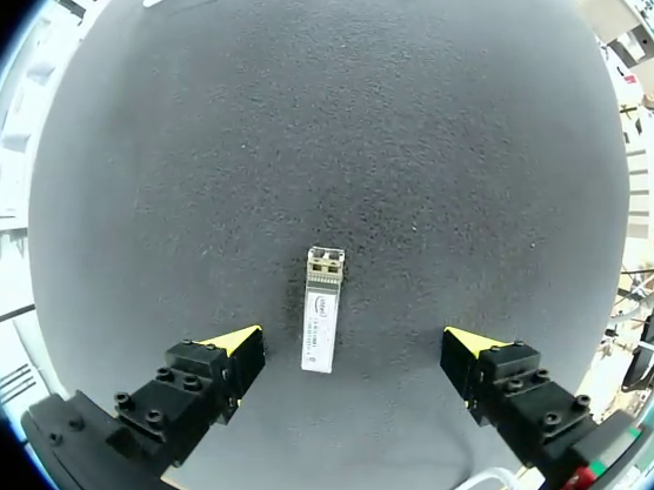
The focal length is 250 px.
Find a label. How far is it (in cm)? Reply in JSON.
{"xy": [320, 329], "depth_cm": 9.5}
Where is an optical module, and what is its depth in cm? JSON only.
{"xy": [322, 266], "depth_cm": 9.2}
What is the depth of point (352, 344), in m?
0.10
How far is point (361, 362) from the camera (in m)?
0.10
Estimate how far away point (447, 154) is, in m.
0.10
